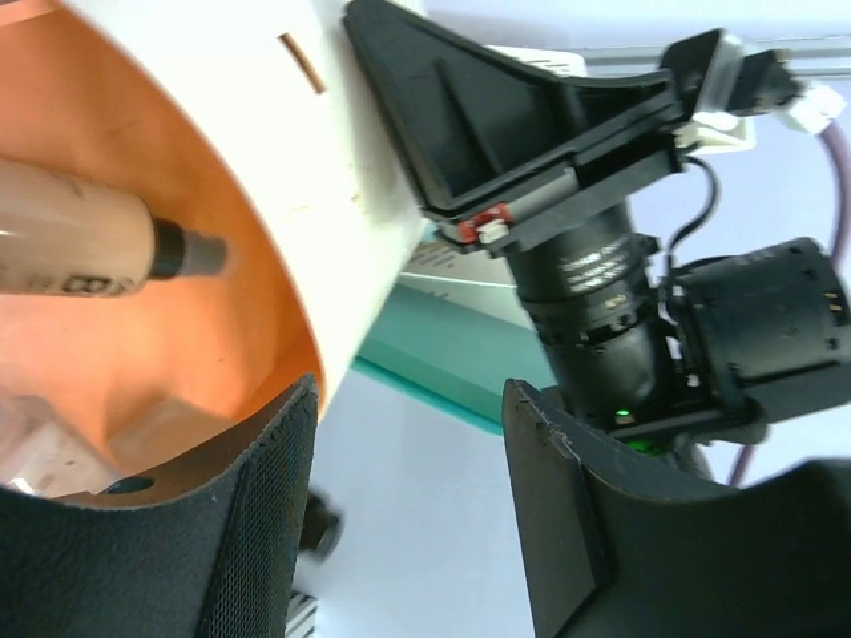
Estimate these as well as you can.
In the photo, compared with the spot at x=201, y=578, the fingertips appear higher.
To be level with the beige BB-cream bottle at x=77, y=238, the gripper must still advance 0.033 m.
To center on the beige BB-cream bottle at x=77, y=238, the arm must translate left.
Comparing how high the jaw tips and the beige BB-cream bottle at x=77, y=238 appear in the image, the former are lower.
